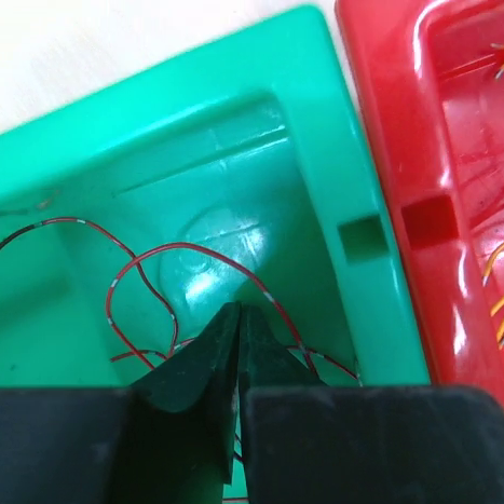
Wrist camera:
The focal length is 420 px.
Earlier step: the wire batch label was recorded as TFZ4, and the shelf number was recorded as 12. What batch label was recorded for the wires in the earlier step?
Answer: The recorded batch label was TFZ4.
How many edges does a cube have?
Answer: Twelve edges
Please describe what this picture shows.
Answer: The picture shows dark gripper fingers over a green plastic bin holding thin red and black wires, with part of a red bin beside it.
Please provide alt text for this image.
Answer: A robot gripper is positioned over a green bin containing thin wires.
Fingertips: closer than 2 centimetres to the green bin located at [234, 151]? (yes/no)
Answer: no
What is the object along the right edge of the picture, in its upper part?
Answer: It is a red plastic bin.
